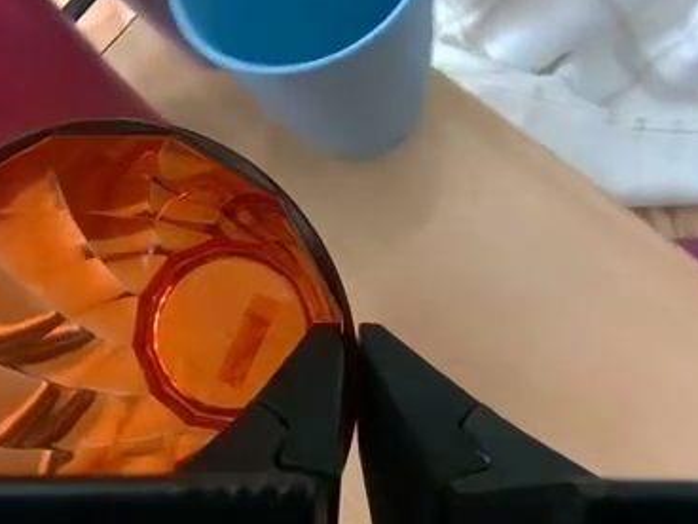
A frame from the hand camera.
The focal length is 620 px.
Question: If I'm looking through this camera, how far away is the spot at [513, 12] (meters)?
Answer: Maybe 0.376 meters.

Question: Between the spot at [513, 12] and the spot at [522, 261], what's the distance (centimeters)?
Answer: 20.5 centimeters

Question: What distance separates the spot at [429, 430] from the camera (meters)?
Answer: Approximately 0.069 meters.

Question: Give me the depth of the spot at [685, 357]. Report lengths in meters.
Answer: The camera is 0.224 meters from the spot at [685, 357].

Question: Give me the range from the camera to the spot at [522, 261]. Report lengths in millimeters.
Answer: 242 millimeters.

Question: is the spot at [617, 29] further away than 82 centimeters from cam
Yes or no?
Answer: no

